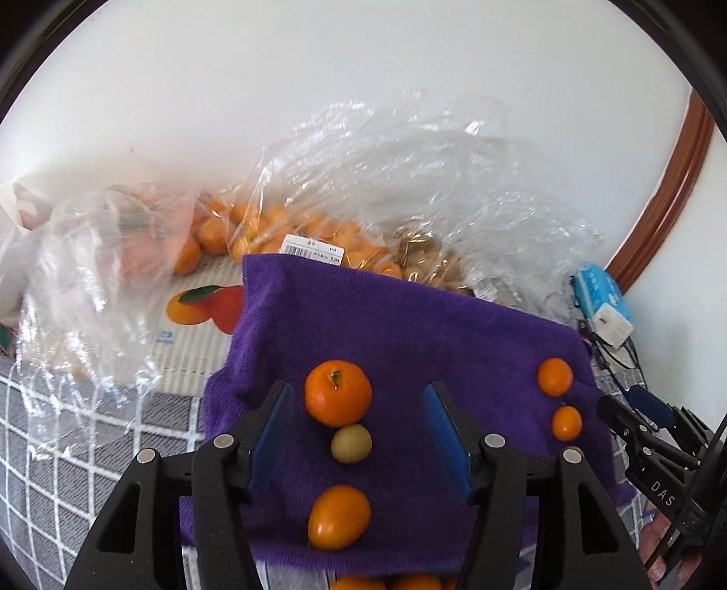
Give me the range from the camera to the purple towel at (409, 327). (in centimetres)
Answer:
23.6 cm.
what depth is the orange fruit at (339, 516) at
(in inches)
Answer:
4.6 in.
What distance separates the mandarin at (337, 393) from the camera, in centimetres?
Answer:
15.5 cm.
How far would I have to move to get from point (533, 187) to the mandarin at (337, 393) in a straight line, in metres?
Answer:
0.324 m.
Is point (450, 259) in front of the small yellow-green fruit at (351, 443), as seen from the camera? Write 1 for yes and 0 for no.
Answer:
0
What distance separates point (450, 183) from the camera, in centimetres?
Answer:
26.4 cm.
